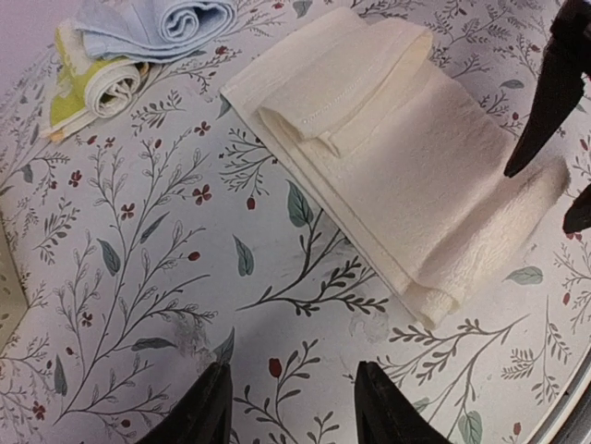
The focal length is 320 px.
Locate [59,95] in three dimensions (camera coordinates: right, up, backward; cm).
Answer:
(-24.8, 12.9, -25.4)

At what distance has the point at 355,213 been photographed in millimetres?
185

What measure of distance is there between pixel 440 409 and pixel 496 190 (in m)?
0.133

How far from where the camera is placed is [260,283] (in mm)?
181

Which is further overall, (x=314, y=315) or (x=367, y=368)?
(x=314, y=315)

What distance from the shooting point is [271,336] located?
17.0 cm

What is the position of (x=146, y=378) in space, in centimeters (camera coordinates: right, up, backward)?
(-9.5, -10.4, -17.1)

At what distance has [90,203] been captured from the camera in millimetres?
221

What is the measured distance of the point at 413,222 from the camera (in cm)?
17.5

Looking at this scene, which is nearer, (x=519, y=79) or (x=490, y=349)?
(x=490, y=349)

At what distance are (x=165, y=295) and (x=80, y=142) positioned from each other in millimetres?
179

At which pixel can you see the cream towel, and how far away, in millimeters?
[397, 157], 187 millimeters

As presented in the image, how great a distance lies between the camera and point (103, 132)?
0.243 meters

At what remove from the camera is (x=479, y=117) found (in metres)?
0.188

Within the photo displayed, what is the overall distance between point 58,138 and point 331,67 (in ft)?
0.836

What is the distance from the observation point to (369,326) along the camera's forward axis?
16.4 centimetres

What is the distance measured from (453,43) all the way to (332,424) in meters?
0.299

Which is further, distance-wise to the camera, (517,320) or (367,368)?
(517,320)
